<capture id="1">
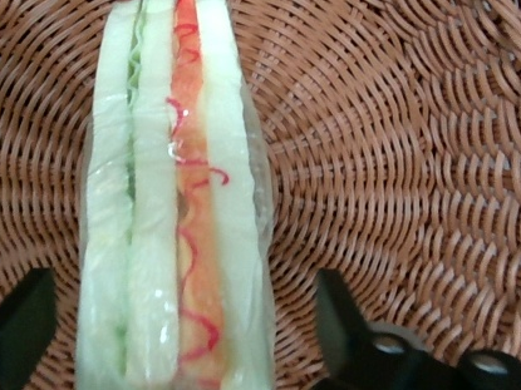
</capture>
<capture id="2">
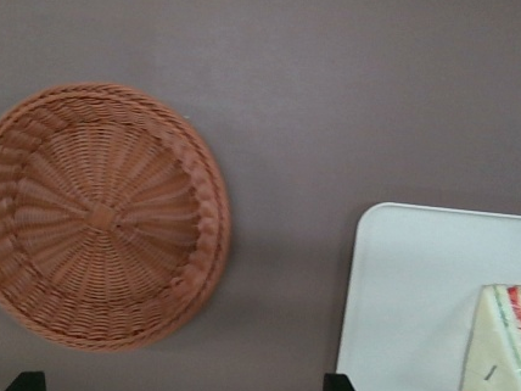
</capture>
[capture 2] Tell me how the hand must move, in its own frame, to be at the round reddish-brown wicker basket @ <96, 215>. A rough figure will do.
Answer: left: 5 inches / up: 0 inches / forward: 15 inches
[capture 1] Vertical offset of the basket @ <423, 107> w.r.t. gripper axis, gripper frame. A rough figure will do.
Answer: up: 2 inches
